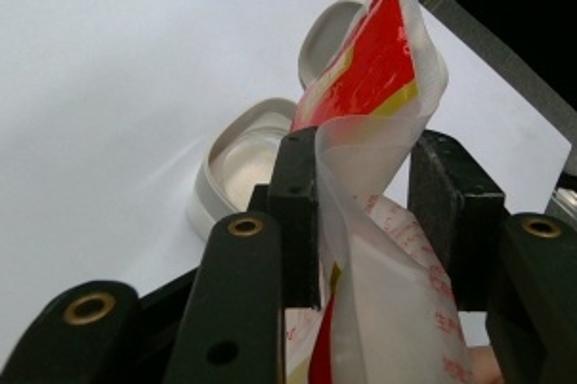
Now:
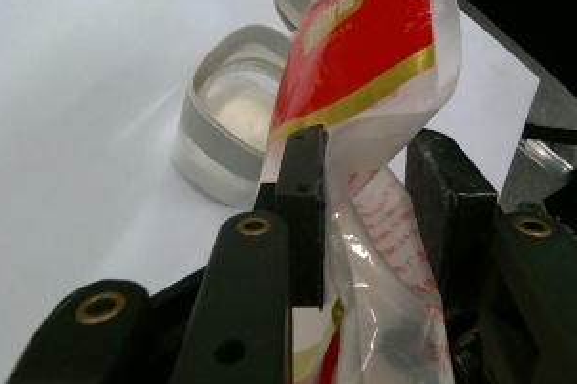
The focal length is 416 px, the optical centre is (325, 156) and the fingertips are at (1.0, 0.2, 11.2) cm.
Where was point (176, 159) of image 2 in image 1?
[191, 213]
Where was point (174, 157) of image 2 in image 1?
[189, 211]
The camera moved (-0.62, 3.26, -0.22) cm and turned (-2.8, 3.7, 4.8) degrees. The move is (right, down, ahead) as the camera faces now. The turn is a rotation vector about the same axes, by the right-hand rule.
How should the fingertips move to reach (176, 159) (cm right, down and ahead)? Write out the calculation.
Same point in image 1: (191, 213)
Lens distortion: small
Corrected for the turn = (191, 213) rotated by (2.8, -3.7, -4.8) degrees = (166, 206)
Disparity in y = 206 - 159 = 47 px
Pixels from centre = 206 - 156 = 50 px
Depth = (focal length * move down - pixels from centre * move ahead) / disparity = (416 * 3.26 - 50 * (-0.22)) / 47 = (1356.16 - (-11)) / 47 = 1367.16 / 47 = 29.1 cm
Right of the camera = (x - centre x) * depth / focal length = (176 - 325) * 29.1 / 416 = -10.4 cm
Down from the camera = (y - centre y) * depth / focal length = (159 - 156) * 29.1 / 416 = 0.2 cm
Offset = (right, down, depth) - fingertips = (-10.4, 0.2, 29.1) - (1.0, 0.2, 11.2) = (-11.4, 0.0, 17.9) cm
Between the fingers? no
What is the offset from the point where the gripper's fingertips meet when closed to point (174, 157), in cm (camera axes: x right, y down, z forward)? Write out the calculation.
Same point in image 1: (189, 211)
Lens distortion: small
Corrected for the turn = (189, 211) rotated by (2.8, -3.7, -4.8) degrees = (164, 204)
Disparity in y = 204 - 157 = 47 px
Pixels from centre = 204 - 156 = 48 px
Depth = (focal length * move down - pixels from centre * move ahead) / disparity = (416 * 3.26 - 48 * (-0.22)) / 47 = (1356.16 - (-10.56)) / 47 = 1366.72 / 47 = 29.1 cm
Right of the camera = (x - centre x) * depth / focal length = (174 - 325) * 29.1 / 416 = -10.6 cm
Down from the camera = (y - centre y) * depth / focal length = (157 - 156) * 29.1 / 416 = 0.1 cm
Offset = (right, down, depth) - fingertips = (-10.6, 0.1, 29.1) - (1.0, 0.2, 11.2) = (-11.6, -0.1, 17.9) cm
Between the fingers? no
